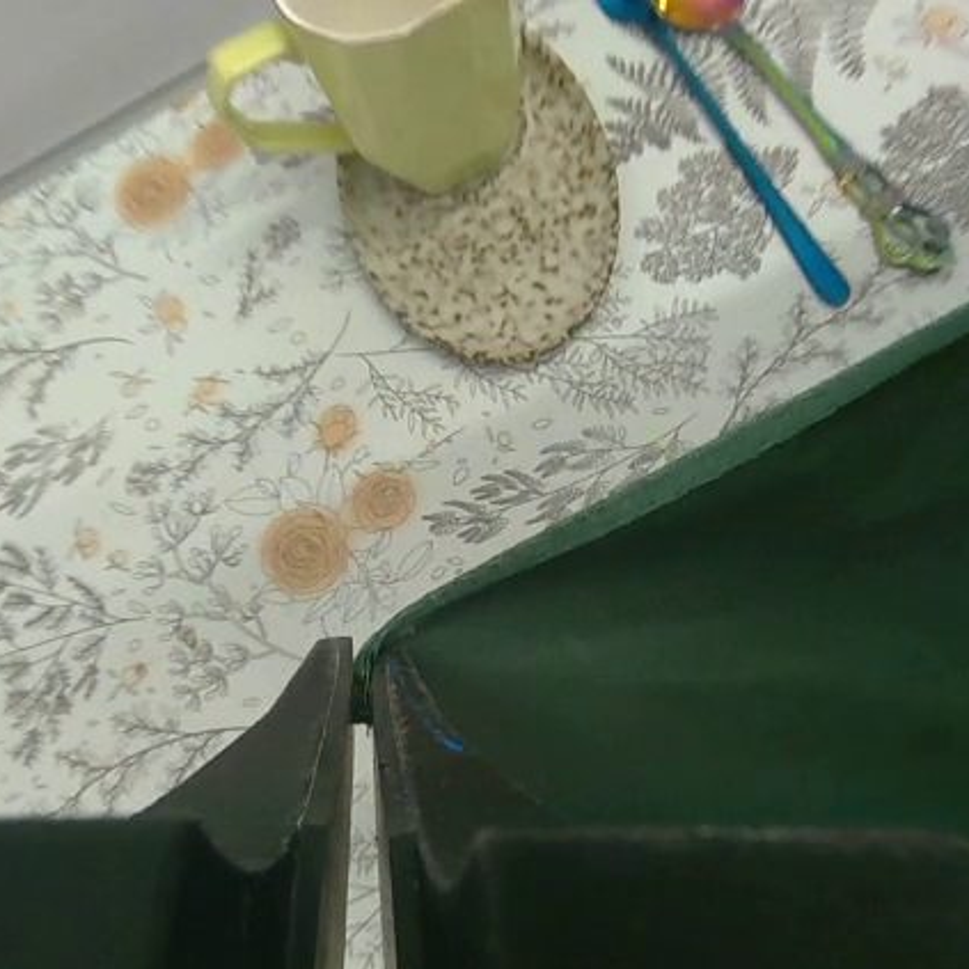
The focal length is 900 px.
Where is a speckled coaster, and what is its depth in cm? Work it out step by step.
Position in the image: (489, 269)
Edges: (383, 296), (609, 148)
Size in pixels = sqrt((609 - 383)^2 + (296 - 148)^2) = 270 px
Actual size: about 11.3 cm
Depth = focal length * actual size / size in pixels = 900 * 11.3 / 270 = 37.7 cm
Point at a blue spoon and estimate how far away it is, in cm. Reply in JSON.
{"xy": [814, 262], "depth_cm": 35.4}
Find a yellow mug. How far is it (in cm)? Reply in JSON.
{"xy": [418, 74], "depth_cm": 31.3}
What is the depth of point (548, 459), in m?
0.369
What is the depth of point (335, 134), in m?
0.371
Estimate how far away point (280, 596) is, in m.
0.390
